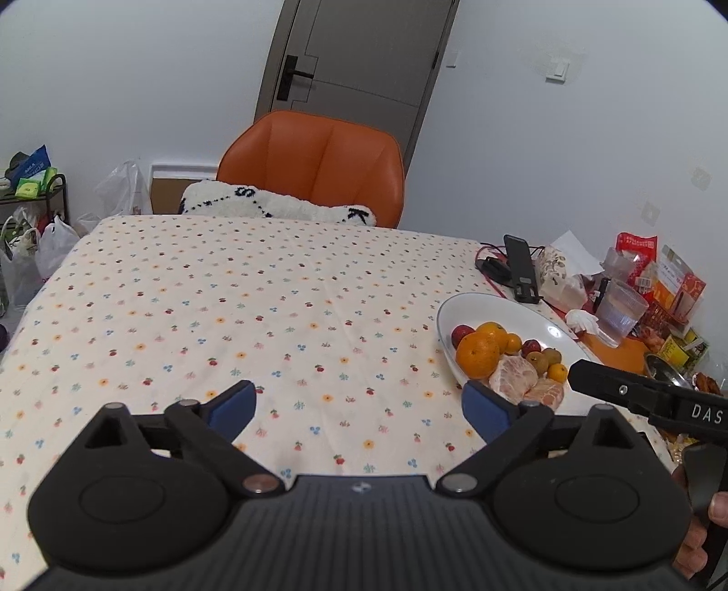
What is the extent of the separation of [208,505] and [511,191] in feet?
4.504

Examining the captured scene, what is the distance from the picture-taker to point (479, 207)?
53.31 inches

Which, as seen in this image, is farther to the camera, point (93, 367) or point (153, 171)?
point (153, 171)

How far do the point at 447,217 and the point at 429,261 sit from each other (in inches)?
44.03

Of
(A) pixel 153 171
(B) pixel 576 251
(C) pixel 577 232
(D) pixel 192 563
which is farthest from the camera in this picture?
(A) pixel 153 171

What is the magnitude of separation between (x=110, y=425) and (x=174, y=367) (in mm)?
181

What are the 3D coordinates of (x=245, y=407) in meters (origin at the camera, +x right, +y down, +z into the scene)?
(-0.046, 0.041, 0.125)

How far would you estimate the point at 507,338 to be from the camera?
333mm

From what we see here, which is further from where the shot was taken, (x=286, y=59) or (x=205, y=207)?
(x=286, y=59)

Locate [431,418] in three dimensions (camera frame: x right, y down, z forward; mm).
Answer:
(57, 94, 263)

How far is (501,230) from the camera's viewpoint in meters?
1.245

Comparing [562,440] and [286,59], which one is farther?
[286,59]

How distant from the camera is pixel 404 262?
0.507 metres

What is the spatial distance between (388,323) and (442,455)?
16.2 centimetres

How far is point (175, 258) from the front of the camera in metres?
0.362

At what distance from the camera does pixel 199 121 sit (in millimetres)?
1333

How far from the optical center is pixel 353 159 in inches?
31.84

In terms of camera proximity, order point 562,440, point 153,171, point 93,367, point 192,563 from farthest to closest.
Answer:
1. point 153,171
2. point 93,367
3. point 562,440
4. point 192,563

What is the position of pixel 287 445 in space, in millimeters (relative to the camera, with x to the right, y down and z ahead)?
(-50, 96, 212)

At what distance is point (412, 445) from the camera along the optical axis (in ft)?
0.778

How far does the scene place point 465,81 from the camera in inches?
53.28

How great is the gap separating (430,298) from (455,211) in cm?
119.8

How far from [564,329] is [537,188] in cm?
82.0
